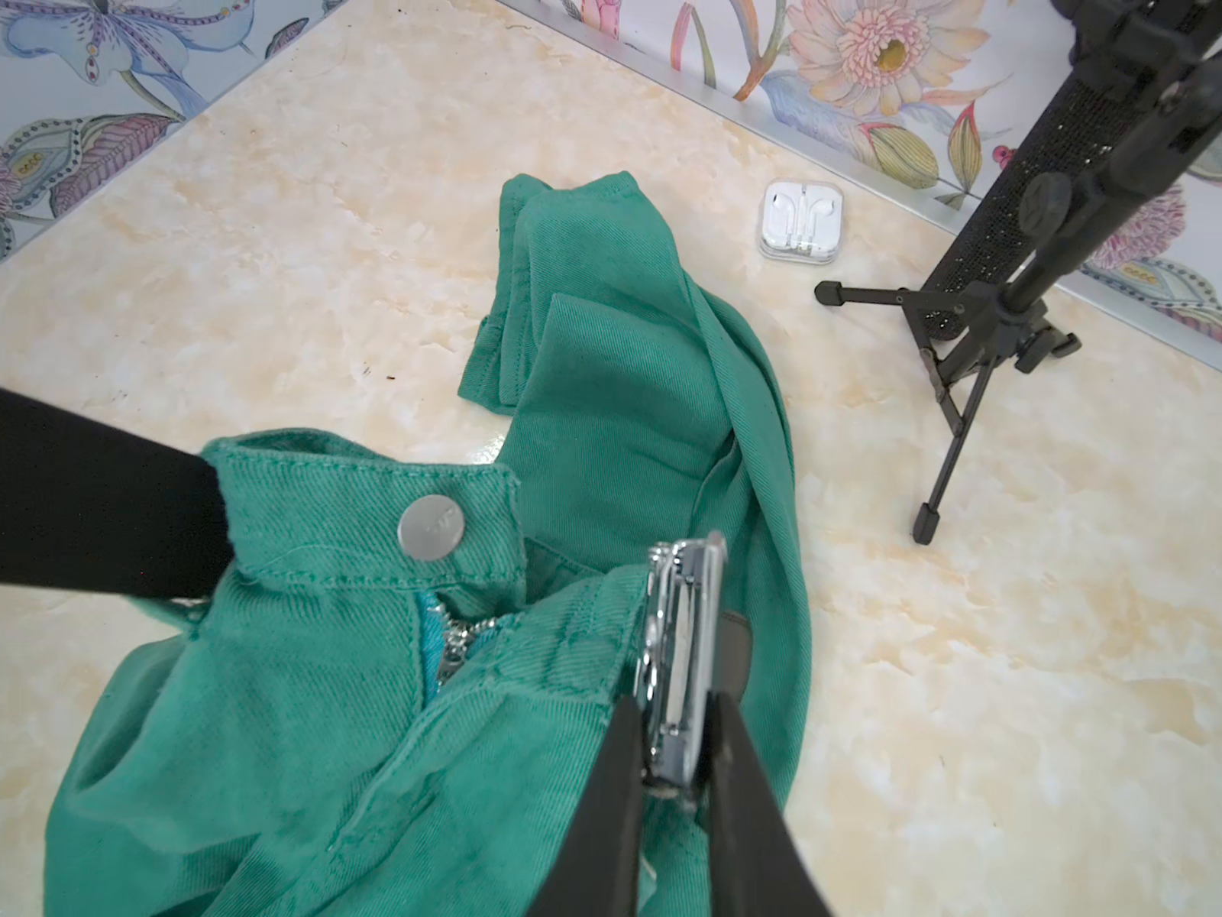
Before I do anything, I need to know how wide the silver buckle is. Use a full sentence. The width of the silver buckle is 1.4 cm.
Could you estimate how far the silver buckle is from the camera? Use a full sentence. Seen from the camera, the silver buckle lies at a depth of 8.9 cm.
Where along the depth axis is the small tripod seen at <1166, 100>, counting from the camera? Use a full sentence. From the look of it, the small tripod seen at <1166, 100> is 16.8 cm from the camera.
